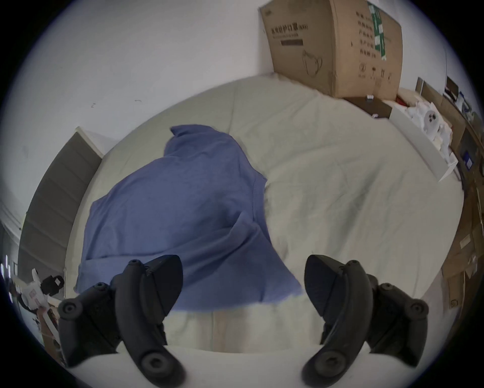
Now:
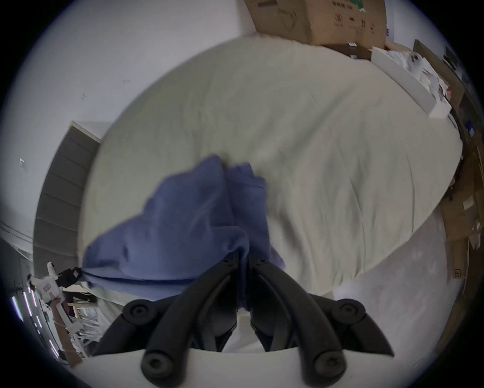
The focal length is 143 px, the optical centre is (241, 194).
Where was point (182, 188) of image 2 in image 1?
[203, 272]
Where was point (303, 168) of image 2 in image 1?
hidden
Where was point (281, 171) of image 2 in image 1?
hidden
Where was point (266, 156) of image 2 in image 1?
[297, 254]
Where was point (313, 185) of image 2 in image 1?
hidden
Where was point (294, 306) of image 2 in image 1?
on the gripper
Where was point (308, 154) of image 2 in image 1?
[336, 253]
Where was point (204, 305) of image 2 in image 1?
on the gripper
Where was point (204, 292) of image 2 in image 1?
on the gripper
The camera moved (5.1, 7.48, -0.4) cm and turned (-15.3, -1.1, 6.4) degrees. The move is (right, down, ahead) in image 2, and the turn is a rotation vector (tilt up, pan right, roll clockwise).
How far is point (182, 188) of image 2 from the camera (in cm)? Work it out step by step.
Match in image 1: (203, 272)
Lens distortion: too large to triangulate
Depth by eye ~ 21.1 cm
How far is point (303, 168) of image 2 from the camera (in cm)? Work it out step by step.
Match in image 1: hidden, so can't triangulate
Depth by eye ~ 16.9 cm
